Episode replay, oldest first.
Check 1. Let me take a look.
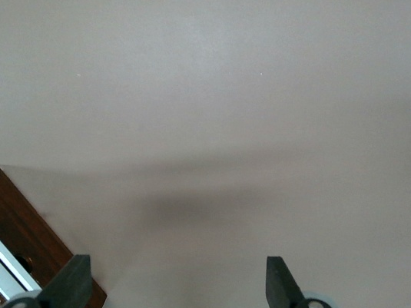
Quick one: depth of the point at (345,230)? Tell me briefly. About 61.7 cm from the camera.
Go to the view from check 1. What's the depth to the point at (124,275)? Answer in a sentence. That's 63.5 cm.
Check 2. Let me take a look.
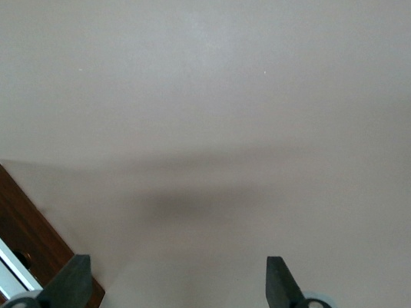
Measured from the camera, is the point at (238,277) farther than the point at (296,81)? yep
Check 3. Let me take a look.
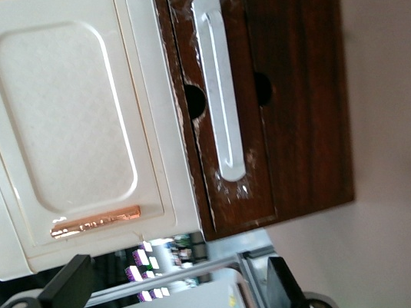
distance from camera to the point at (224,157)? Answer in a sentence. The camera is 35.0 cm from the point at (224,157).
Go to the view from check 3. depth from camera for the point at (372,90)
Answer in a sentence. I'd estimate 33.2 cm.
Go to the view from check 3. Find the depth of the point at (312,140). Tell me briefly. About 37.5 cm.
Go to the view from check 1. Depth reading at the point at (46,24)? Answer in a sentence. It's about 51.1 cm away.
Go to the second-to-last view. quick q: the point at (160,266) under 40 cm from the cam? nope
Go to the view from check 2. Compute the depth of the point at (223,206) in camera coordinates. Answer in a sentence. I'd say 59.7 cm.
